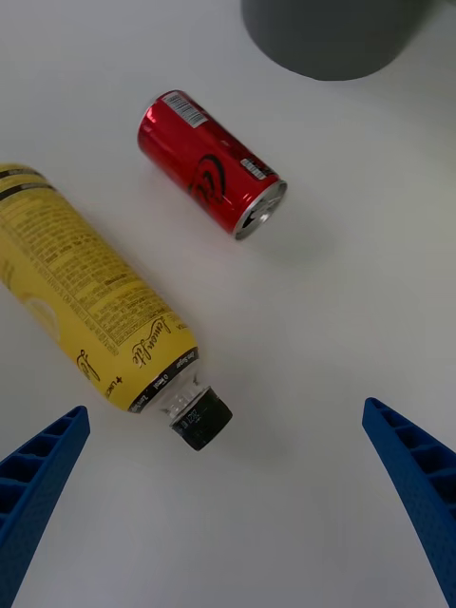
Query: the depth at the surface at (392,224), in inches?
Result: about 11.4 inches
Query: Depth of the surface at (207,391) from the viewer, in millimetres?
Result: about 211 millimetres
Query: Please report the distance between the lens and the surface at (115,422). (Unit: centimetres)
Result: about 24.4 centimetres
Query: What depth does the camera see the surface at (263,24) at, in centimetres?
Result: about 30.3 centimetres
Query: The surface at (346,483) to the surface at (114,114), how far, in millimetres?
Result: about 327 millimetres
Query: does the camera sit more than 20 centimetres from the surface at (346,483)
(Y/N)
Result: Y
